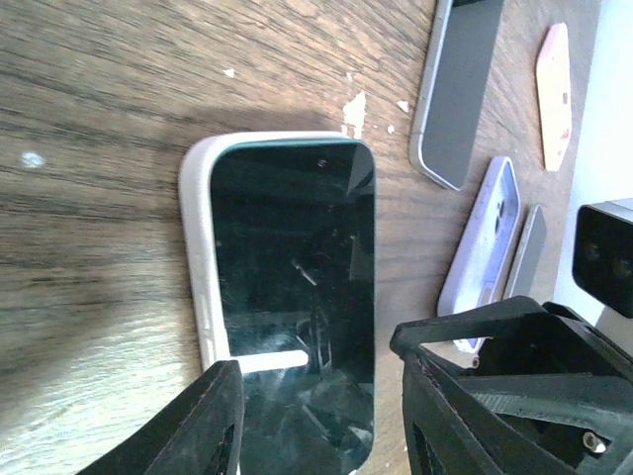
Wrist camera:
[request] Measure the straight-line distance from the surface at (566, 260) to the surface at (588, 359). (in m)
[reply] 0.597 m
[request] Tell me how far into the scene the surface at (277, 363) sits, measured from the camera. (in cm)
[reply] 13.3 cm
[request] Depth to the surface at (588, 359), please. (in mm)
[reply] 165 mm
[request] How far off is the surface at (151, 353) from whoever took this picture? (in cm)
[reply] 11.2 cm
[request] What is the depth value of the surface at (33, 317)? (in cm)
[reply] 8.8 cm
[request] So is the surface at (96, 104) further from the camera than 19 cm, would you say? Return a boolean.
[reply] false
